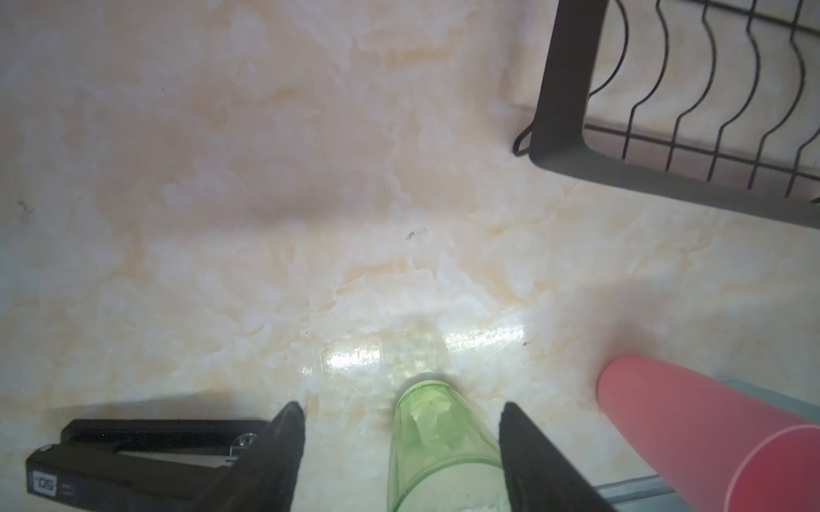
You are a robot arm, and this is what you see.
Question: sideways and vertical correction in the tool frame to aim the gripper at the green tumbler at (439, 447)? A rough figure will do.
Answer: right 22 mm, down 74 mm

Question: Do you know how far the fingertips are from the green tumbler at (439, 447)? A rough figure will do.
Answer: 85 mm

